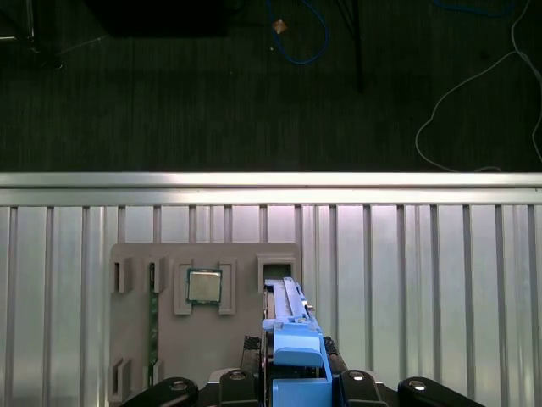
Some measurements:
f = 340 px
> Which one is farther, camera-wise: pixel (173,161) or the small square chip at (203,287)?
Pixel (173,161).
> Tell me if the narrow green circuit strip at (152,317) is nearer to the camera than 80 cm. (Y/N)
Y
> Which lies at a shorter distance from the camera: pixel (35,107) or pixel (306,288)?
Pixel (306,288).
> Roughly how far is the narrow green circuit strip at (152,317) from the small square chip at (203,287) in the actual scene (cm)?
roughly 6.4 cm
> Tell me the distance from the viewpoint to pixel (89,227). Report lengths in cm.
37.0 cm, roughly.
> So how far away from us is pixel (107,208) in this picture (cm)?
37.0 cm, roughly.
